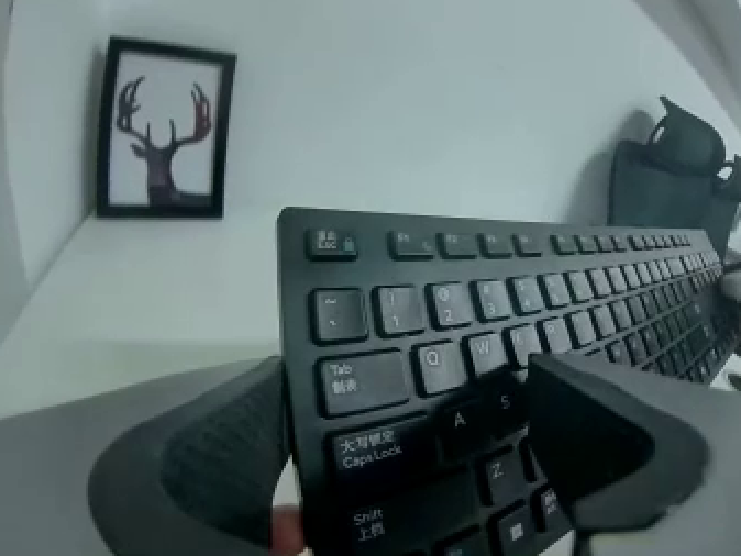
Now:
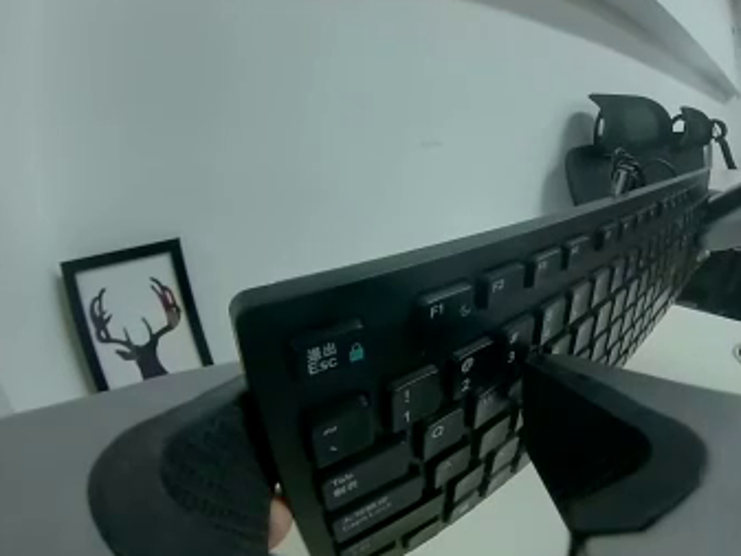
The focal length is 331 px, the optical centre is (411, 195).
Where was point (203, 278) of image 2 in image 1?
[245, 108]
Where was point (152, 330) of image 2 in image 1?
[175, 136]
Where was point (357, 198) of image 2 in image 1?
[418, 91]
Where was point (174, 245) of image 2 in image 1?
[230, 60]
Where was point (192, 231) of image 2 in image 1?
[250, 58]
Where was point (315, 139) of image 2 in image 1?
[401, 17]
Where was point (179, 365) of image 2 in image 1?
[189, 184]
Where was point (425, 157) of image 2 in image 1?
[494, 81]
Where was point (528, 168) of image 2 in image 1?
[580, 141]
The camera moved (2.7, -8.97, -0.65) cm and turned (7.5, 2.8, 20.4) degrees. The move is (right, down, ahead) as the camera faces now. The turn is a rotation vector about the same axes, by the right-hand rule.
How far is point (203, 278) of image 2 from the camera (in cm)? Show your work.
Same point in image 1: (245, 108)
Lens distortion: too large to triangulate
Estimated depth ≈ 39.3 cm
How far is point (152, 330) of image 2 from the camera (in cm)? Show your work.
Same point in image 1: (175, 136)
Lens distortion: too large to triangulate
Estimated depth ≈ 33.1 cm
